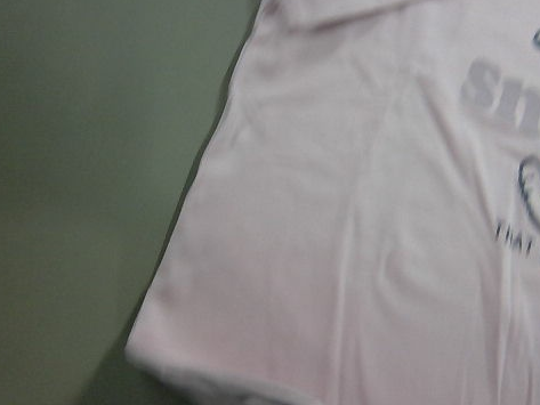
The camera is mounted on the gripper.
[INFO] distance camera to pixel [231, 218]: 319 millimetres
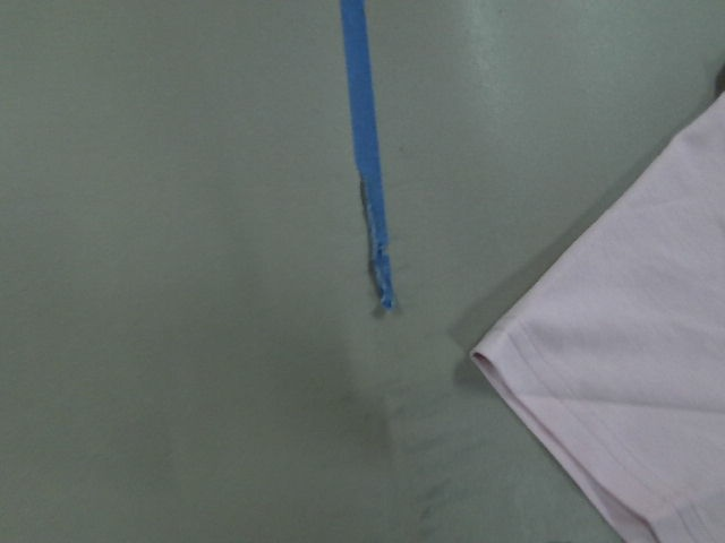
[INFO] distance camera to pixel [573, 485]: 204 millimetres
